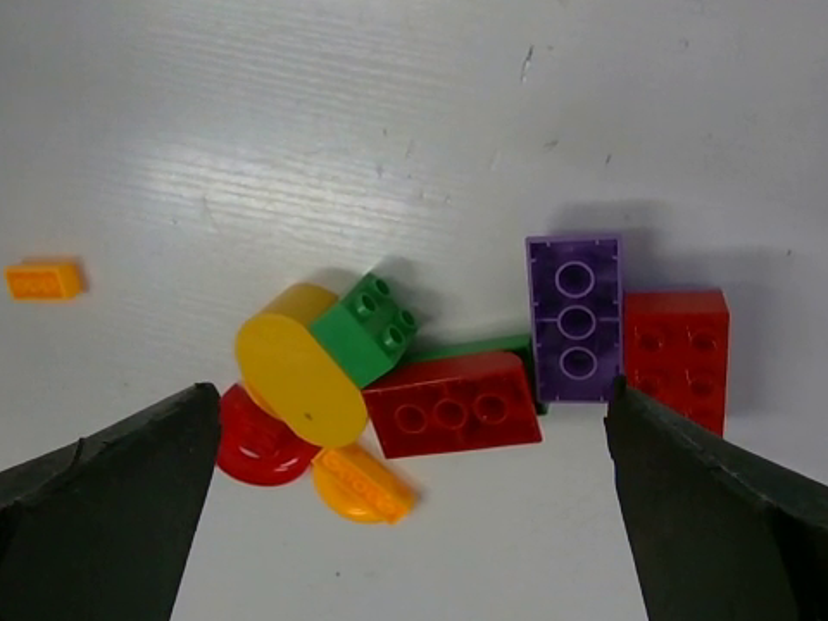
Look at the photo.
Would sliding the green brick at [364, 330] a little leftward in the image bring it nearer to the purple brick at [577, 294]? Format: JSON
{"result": "no"}

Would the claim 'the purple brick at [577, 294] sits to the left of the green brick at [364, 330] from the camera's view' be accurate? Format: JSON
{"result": "no"}

